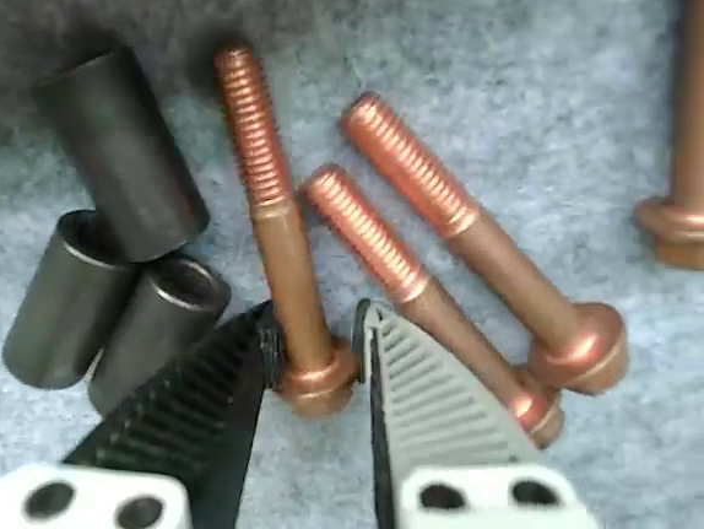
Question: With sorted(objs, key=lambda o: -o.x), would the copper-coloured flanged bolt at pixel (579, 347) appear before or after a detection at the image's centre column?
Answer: before

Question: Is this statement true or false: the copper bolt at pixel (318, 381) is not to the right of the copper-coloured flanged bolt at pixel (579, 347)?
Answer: true

